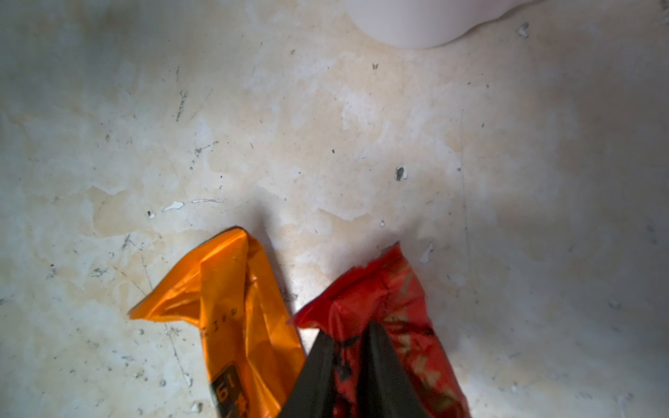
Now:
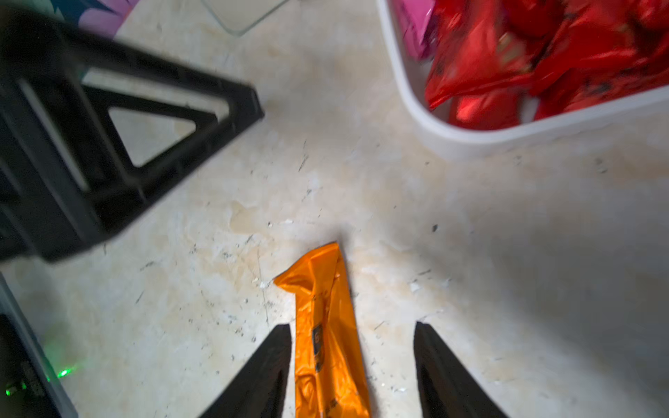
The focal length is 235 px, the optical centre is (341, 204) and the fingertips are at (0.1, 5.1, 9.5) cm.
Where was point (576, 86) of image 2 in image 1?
out of view
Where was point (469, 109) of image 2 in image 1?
out of view
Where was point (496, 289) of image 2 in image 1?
[503, 251]
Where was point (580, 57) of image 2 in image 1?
out of view
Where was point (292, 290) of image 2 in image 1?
[175, 320]
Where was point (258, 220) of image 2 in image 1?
[133, 211]
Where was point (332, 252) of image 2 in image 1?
[237, 244]
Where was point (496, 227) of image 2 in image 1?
[495, 155]
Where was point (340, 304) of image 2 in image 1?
[266, 321]
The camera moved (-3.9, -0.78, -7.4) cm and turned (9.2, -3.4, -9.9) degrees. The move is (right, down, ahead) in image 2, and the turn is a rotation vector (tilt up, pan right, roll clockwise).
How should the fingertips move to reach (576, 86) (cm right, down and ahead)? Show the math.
In image 1: out of view, so can't triangulate
Estimated depth ≈ 15.7 cm
Right of the camera ≈ 15.8 cm
Down from the camera ≈ -7.4 cm
From the fingertips = (right, down, depth) - fingertips = (15.8, -7.4, 15.7) - (0.1, 5.1, 9.5) = (15.7, -12.5, 6.2) cm
Between the fingers? no
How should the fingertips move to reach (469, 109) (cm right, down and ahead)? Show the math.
In image 1: out of view, so can't triangulate
Estimated depth ≈ 15.4 cm
Right of the camera ≈ 8.3 cm
Down from the camera ≈ -5.8 cm
From the fingertips = (right, down, depth) - fingertips = (8.3, -5.8, 15.4) - (0.1, 5.1, 9.5) = (8.2, -10.9, 5.9) cm
Between the fingers? no
